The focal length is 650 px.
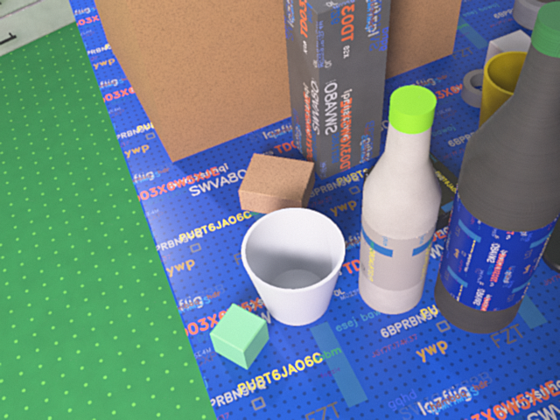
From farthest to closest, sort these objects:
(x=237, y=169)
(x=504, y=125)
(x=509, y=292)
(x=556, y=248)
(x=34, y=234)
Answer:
1. (x=34, y=234)
2. (x=237, y=169)
3. (x=556, y=248)
4. (x=509, y=292)
5. (x=504, y=125)

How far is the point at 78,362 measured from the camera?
57.95 inches

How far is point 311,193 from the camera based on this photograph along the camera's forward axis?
0.689m

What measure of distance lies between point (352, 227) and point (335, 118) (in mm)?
111

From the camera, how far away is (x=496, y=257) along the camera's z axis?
0.484 metres

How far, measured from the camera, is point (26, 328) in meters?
1.538

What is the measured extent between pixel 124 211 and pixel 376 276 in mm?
1297

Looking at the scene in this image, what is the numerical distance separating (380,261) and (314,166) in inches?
7.74

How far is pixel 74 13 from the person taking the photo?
0.934 m

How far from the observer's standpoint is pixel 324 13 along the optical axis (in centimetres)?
54.1

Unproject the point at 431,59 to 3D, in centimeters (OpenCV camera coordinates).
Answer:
(19.0, -18.8, 81.1)

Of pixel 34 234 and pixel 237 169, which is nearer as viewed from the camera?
pixel 237 169

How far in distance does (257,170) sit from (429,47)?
28.5 cm

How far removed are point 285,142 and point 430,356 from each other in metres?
0.299

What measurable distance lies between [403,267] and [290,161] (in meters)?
0.198

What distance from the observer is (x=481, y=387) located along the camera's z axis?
0.543m

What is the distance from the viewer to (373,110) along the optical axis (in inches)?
25.91

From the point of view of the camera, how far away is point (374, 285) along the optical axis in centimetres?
56.6

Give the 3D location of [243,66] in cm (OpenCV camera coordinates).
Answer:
(-3.8, -15.1, 68.3)

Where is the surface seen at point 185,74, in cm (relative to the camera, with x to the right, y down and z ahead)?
(-9.6, -13.7, 65.6)

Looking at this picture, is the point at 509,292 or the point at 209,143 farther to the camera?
the point at 209,143

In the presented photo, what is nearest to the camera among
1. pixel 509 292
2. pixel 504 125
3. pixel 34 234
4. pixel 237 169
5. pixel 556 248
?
pixel 504 125
